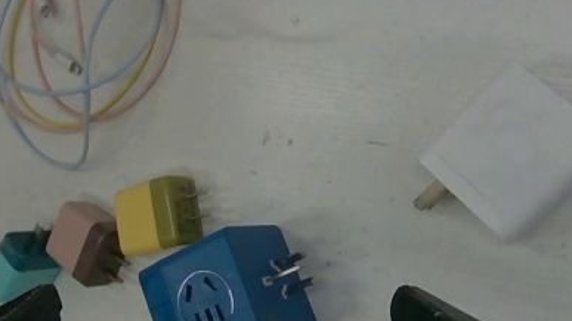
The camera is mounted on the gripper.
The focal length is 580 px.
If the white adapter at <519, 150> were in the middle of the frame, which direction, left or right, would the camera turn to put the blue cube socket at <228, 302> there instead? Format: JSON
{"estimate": "left"}
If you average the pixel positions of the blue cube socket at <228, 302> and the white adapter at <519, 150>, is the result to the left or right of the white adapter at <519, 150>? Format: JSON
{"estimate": "left"}
